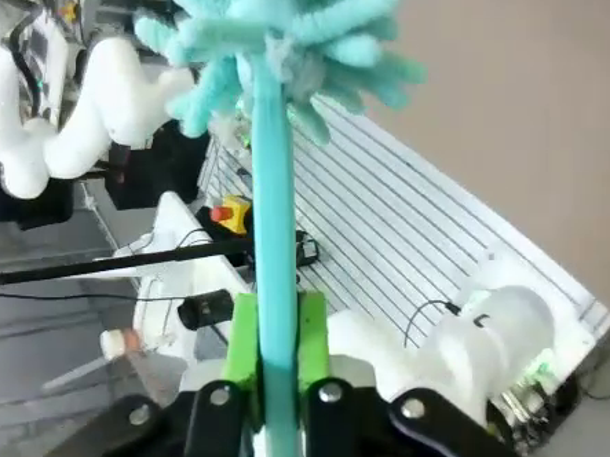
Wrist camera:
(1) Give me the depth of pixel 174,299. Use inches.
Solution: 52.8 inches
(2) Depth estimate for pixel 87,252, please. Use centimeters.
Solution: 386.3 centimeters
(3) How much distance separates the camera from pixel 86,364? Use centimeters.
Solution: 305.8 centimeters
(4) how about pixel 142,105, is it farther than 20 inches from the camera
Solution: yep
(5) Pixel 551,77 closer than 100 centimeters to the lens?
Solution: yep
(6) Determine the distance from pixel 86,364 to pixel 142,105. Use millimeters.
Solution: 2690 millimeters
